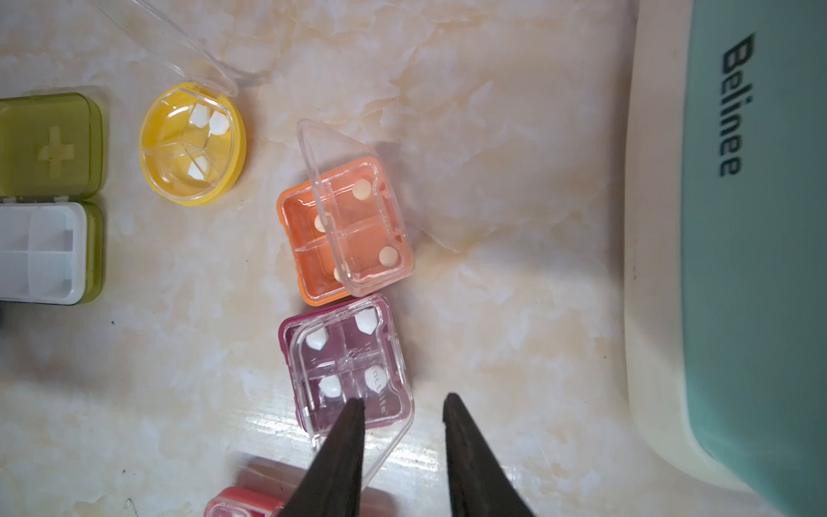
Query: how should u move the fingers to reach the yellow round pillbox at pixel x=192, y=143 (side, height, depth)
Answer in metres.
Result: left: 0.146m, then up: 0.062m, then forward: 0.143m
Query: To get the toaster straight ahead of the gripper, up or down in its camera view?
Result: up
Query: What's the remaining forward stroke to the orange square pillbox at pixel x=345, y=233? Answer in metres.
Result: 0.100m
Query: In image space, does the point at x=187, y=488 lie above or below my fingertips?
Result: below
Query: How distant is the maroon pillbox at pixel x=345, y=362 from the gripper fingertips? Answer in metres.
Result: 0.085m
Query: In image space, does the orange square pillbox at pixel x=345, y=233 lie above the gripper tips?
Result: yes
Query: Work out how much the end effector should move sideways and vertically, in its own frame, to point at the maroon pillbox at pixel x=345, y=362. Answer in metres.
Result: left: 0.036m, then down: 0.044m
